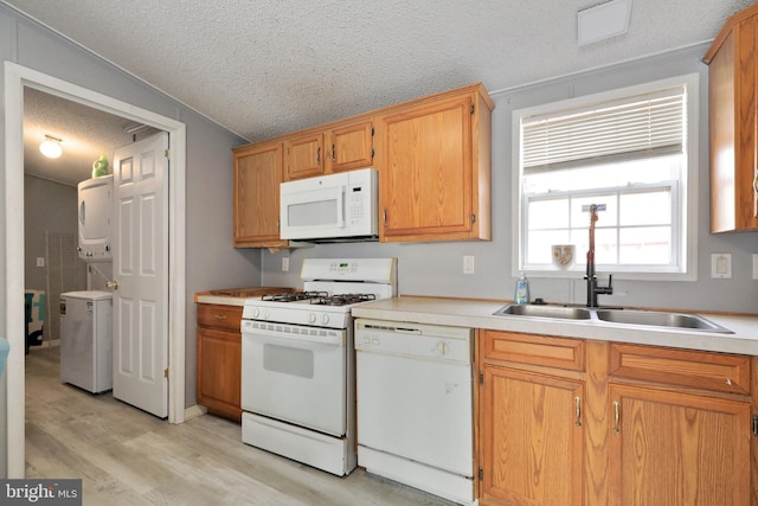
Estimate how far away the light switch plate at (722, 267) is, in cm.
174.8
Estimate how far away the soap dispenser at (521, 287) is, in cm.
214.6
